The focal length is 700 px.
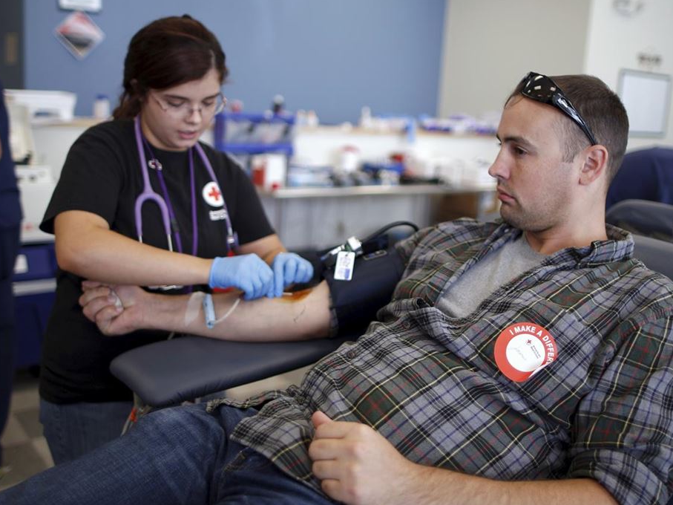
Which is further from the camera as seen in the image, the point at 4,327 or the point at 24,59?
the point at 24,59

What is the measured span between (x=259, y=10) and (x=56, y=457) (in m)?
4.12

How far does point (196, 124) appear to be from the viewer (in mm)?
1394

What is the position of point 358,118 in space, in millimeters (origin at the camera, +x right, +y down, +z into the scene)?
(179, -1092, 5781)

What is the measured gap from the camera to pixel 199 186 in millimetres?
1488

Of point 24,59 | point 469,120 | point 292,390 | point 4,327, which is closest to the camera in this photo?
point 292,390

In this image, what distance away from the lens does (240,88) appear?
16.4ft

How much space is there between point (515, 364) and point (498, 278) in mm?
252

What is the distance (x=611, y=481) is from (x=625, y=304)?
31 centimetres

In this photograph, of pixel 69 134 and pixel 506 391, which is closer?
pixel 506 391

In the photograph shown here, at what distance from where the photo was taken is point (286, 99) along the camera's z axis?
526cm

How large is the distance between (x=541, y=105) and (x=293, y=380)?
182cm

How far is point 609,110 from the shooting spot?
4.12ft

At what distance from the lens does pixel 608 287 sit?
1.16 m

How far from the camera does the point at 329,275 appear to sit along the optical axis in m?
1.44

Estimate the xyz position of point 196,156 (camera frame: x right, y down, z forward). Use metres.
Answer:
(-0.30, -0.21, 1.51)

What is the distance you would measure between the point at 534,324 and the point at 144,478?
0.64 meters

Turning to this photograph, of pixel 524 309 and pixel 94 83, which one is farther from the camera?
pixel 94 83

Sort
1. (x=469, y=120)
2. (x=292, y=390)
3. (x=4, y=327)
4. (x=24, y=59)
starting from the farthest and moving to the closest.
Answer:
1. (x=469, y=120)
2. (x=24, y=59)
3. (x=4, y=327)
4. (x=292, y=390)

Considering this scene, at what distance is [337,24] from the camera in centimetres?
543

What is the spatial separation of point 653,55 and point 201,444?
252 inches

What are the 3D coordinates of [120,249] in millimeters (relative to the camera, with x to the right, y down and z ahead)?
(-381, -5, 1223)

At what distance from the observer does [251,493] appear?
0.96 m
